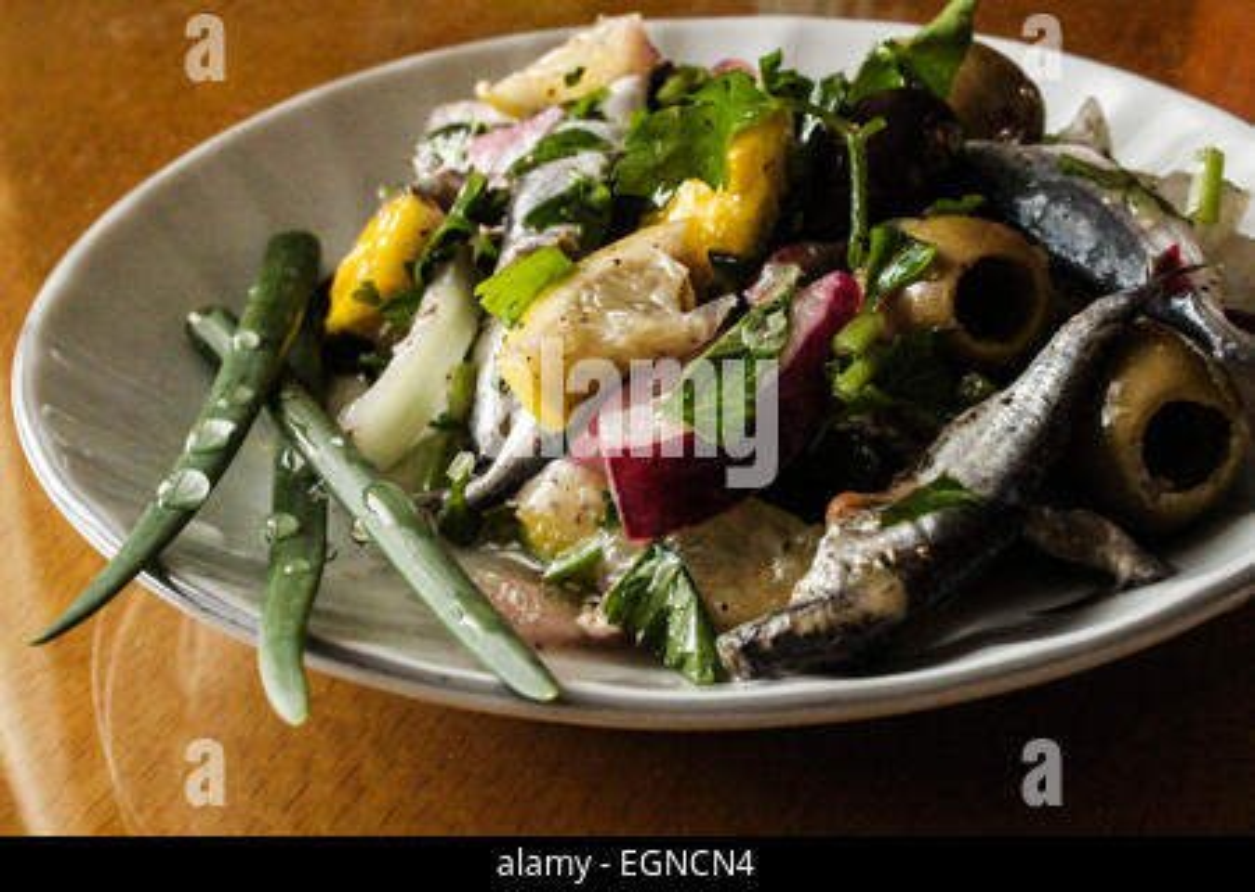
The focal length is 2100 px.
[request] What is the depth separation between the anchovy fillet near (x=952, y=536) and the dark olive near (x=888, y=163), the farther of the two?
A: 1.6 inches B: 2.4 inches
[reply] A
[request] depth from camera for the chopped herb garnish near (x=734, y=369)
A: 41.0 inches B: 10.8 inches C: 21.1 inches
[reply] B
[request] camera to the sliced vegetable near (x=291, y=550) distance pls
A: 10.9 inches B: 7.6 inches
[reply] A
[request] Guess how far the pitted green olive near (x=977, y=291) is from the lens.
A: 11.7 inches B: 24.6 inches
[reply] A
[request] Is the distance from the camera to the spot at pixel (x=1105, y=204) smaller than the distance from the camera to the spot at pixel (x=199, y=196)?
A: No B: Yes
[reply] B
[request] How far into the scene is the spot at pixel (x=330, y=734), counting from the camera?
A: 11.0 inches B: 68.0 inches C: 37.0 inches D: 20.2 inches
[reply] A
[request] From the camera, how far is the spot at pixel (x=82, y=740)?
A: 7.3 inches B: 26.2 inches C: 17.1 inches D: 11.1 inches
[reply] D
